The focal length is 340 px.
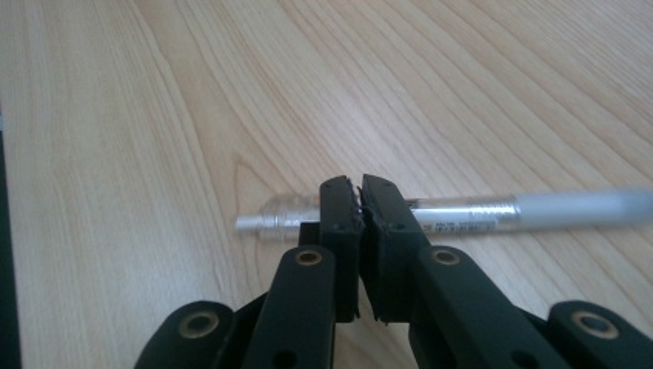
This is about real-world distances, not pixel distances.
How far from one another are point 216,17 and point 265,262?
137mm

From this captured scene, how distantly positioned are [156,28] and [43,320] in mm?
150

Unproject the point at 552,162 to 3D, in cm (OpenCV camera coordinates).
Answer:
(8.2, -0.8, 12.1)

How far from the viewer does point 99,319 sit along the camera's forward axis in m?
0.12

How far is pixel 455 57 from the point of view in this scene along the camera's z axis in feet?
0.48

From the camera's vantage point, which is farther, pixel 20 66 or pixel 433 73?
pixel 20 66

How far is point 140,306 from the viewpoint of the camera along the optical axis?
0.394ft

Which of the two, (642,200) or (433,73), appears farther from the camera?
(433,73)

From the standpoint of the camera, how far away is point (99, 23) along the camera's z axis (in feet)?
0.63

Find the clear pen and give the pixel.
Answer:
(462, 212)

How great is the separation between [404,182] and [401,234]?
0.06m

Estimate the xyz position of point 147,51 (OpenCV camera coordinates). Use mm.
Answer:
(-95, -71, 177)

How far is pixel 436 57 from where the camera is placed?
14.8 centimetres

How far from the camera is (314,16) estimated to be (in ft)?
0.56

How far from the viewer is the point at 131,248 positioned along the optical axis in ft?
0.43

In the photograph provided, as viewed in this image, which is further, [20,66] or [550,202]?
[20,66]

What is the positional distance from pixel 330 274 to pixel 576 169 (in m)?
0.11

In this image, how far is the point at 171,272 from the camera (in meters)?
0.12
